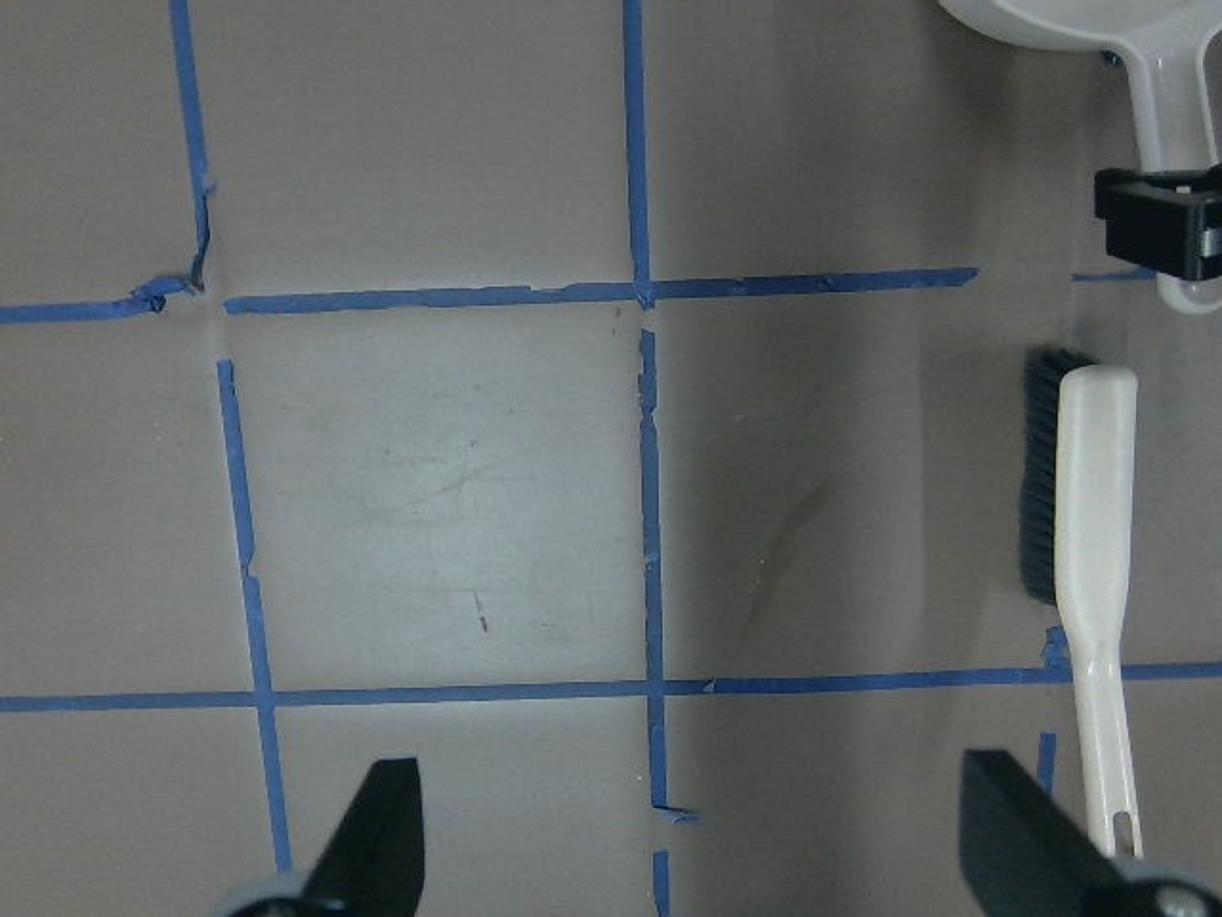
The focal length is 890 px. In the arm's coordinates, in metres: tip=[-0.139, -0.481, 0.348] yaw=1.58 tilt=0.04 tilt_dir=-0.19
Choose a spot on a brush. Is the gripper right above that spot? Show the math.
Brush: at (1075, 514)
Spot straight below the gripper: (647, 466)
Error right in the image: about 0.220 m
Error up in the image: about -0.021 m
Image right, in the arm's axes = (cos(yaw), sin(yaw)) = (cos(1.58), sin(1.58)) = (-0.009, 1.000)
Image up, in the arm's axes = (-sin(yaw), cos(yaw)) = (-1.000, -0.009)
Move = error right * image right + error up * image up = 0.220 * (-0.009, 1.000) + (-0.021) * (-1.000, -0.009) = (0.019, 0.220) m
Target = tip + move = (-0.139, -0.481) + (0.019, 0.220) = (-0.120, -0.261) m
Length of the move = sqrt(0.019^2 + 0.220^2) = 0.221 m
Lined up (within 0.02 m)? 0.221 >= 0.02, so no
